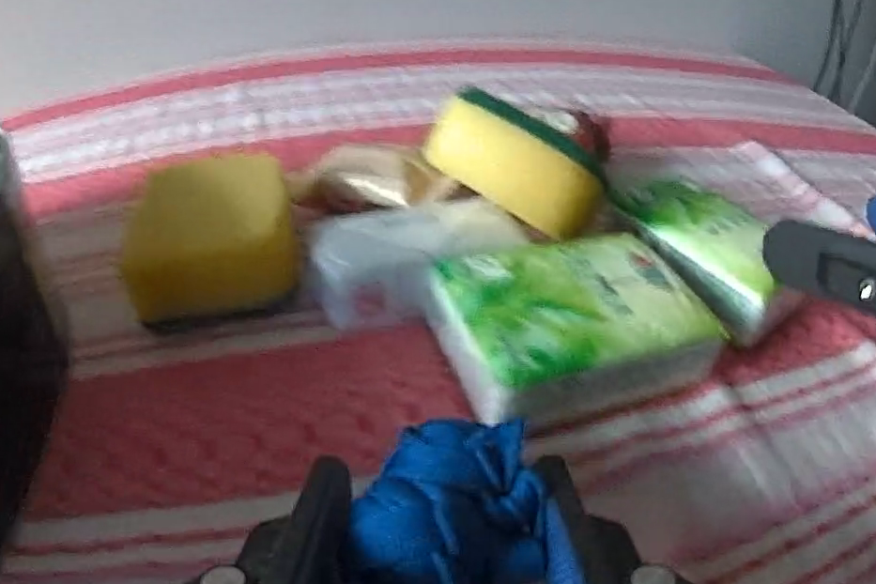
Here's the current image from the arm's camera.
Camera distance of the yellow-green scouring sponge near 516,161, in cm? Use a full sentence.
Along the camera's viewing axis, the yellow-green scouring sponge near 516,161 is 16.7 cm out.
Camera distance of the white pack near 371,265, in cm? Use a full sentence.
Along the camera's viewing axis, the white pack near 371,265 is 16.6 cm out.
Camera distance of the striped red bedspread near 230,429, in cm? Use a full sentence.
Along the camera's viewing axis, the striped red bedspread near 230,429 is 14.7 cm out.
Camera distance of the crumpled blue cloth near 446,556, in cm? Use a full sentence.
Along the camera's viewing axis, the crumpled blue cloth near 446,556 is 9.0 cm out.
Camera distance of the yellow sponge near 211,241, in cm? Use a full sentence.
Along the camera's viewing axis, the yellow sponge near 211,241 is 16.2 cm out.
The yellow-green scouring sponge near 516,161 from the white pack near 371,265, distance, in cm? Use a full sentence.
A string stretched from the yellow-green scouring sponge near 516,161 to the white pack near 371,265 would measure 5.3 cm.
